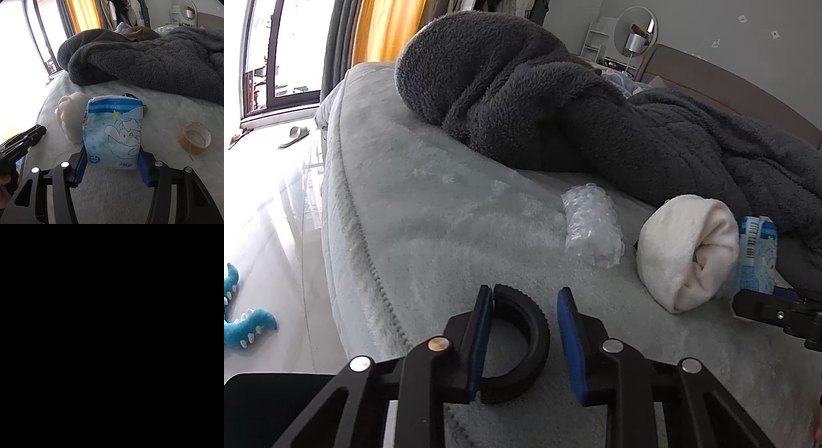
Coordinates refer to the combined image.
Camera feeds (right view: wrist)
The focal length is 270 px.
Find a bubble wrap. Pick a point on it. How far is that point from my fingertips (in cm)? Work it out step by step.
Where the fingertips would meet: pixel (524, 296), depth ≈ 13.1 cm
Bubble wrap: pixel (590, 227), depth ≈ 15.3 cm
Forward = object depth - fingertip depth = 15.3 - 13.1 = 2.2 cm
Right of the fingertips ≈ 3.8 cm
Down from the fingertips ≈ -3.4 cm
Distance = √(forward² + right² + down²) = √(2.2² + 3.8² + (-3.4)²) = 5.6 cm
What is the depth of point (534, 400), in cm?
9.1
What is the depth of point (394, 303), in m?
0.121
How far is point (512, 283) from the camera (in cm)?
13.7
